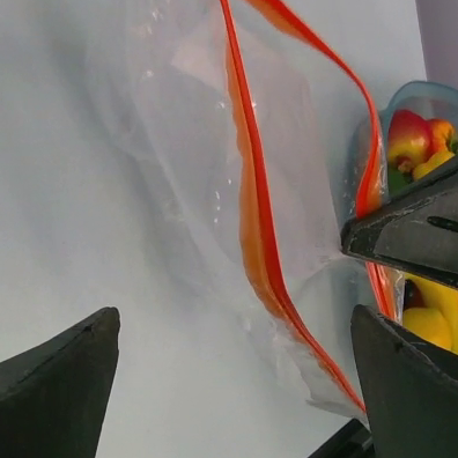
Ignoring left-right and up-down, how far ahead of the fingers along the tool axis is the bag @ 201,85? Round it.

0.27 metres.

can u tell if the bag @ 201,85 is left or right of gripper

Left.

